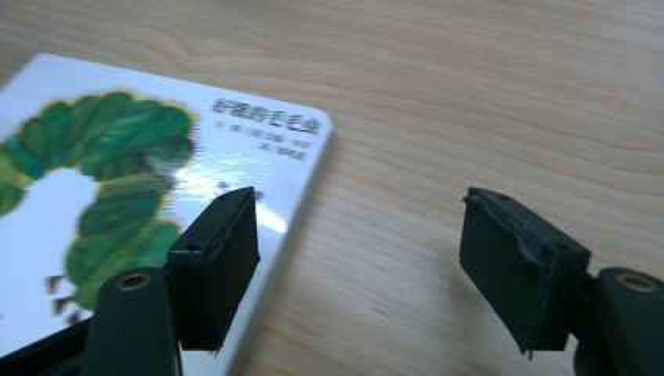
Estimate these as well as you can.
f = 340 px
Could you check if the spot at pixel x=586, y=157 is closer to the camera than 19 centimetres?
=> Yes
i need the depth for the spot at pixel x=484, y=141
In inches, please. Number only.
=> 5.5
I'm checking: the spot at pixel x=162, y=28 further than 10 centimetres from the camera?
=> Yes
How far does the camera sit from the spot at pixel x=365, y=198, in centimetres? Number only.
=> 13.5
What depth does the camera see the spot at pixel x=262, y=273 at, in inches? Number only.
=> 4.5
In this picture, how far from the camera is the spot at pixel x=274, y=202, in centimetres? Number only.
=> 12.7
